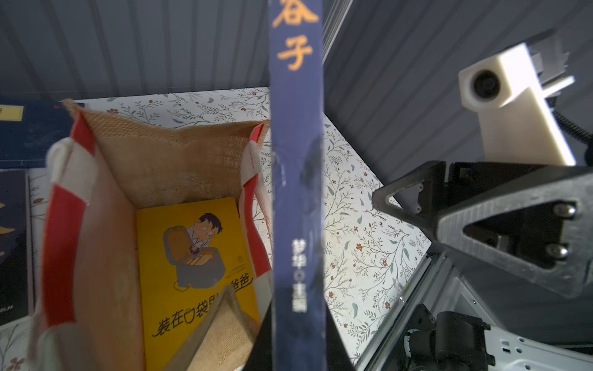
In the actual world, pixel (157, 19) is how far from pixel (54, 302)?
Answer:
Just about 50.3 centimeters.
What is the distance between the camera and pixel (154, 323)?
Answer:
24.9 centimeters.
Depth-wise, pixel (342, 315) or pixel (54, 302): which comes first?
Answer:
Pretty sure it's pixel (54, 302).
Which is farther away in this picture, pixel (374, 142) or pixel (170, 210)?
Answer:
I think pixel (374, 142).
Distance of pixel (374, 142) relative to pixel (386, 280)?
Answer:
approx 40.3 centimeters
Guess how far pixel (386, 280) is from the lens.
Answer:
I'd say 50.4 centimeters.
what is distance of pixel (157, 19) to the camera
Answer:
42.1 centimeters.
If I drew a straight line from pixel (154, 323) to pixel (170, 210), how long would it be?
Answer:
Approximately 14.2 centimeters.
